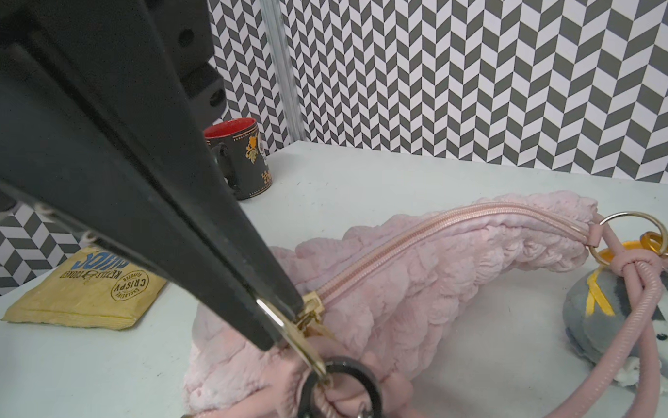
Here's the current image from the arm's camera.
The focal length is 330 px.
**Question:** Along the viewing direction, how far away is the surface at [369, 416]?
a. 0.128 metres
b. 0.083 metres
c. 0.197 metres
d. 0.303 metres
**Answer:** b

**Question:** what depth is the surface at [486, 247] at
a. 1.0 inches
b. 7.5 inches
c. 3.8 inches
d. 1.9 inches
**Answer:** b

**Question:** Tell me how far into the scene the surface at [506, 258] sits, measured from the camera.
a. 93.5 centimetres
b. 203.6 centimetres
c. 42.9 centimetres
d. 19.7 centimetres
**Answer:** d

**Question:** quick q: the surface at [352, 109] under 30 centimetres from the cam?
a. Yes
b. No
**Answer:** b

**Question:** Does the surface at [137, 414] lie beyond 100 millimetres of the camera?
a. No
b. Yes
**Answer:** b

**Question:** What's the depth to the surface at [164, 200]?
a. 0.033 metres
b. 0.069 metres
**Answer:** b

